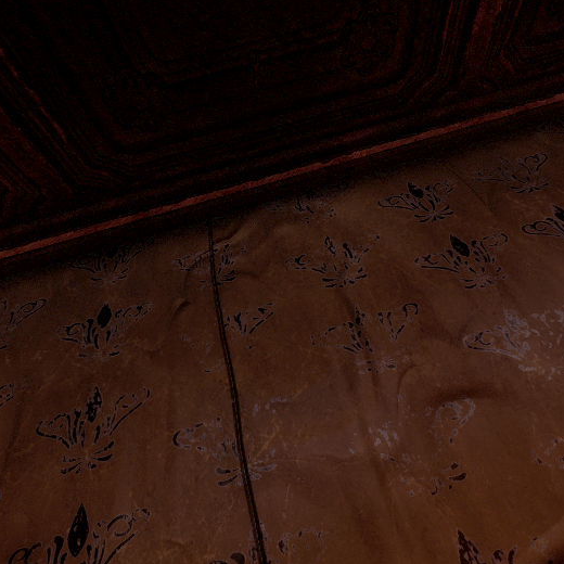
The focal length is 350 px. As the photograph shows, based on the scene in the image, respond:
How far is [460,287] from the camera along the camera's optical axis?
1214 mm

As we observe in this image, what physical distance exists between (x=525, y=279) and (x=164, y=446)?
4.31 feet

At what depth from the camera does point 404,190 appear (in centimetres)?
150

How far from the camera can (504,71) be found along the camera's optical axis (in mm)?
1544

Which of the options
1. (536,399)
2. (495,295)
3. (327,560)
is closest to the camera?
(327,560)

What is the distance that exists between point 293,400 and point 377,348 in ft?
1.05

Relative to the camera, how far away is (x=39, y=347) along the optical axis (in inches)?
52.7

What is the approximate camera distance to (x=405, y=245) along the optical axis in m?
1.34

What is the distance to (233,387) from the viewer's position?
115cm

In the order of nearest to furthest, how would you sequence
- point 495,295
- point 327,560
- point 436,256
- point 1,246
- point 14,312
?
point 327,560, point 495,295, point 436,256, point 14,312, point 1,246

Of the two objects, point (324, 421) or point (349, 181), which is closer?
point (324, 421)

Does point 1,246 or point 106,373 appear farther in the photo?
point 1,246

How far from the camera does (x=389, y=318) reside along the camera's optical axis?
119 cm

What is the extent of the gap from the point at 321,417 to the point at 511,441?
520mm

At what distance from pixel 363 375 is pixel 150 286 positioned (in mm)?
890

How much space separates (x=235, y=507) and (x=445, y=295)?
92 cm

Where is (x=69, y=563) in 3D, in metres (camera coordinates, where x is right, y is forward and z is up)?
(-0.55, 0.97, -0.73)

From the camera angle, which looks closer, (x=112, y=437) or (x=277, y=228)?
(x=112, y=437)

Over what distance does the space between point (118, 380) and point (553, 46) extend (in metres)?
2.31

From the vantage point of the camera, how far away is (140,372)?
48.3 inches

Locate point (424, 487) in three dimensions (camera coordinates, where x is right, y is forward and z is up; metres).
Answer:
(0.38, 0.94, -0.54)

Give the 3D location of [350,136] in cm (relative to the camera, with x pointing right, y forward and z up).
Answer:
(33, 160, 70)

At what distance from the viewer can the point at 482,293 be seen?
1191 millimetres
